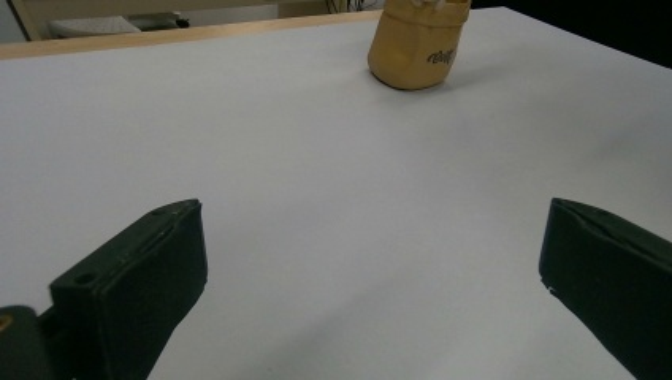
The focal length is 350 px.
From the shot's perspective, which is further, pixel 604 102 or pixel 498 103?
pixel 604 102

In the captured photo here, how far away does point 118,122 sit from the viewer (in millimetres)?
242

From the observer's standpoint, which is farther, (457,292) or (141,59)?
(141,59)

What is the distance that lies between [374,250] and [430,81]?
0.680ft

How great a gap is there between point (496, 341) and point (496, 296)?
2.4cm

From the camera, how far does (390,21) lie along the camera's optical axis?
303 mm

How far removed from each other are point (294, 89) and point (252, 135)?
0.260ft

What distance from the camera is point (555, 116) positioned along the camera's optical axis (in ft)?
1.069

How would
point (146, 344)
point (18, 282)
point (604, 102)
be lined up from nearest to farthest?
point (146, 344) → point (18, 282) → point (604, 102)

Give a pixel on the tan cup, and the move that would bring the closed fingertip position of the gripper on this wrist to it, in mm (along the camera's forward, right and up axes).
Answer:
(417, 43), offset (184, 61, 135)

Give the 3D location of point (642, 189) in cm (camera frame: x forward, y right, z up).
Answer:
(25.5, 22.9, 0.1)

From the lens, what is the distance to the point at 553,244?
0.084 meters

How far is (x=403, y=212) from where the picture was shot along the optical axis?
0.209 m

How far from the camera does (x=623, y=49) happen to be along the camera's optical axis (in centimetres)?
55.7

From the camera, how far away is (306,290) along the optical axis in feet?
0.535

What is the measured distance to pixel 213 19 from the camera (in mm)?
1965

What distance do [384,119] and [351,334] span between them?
18.6 cm

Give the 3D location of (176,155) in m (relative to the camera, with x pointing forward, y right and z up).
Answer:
(0.223, -0.104, 0.022)
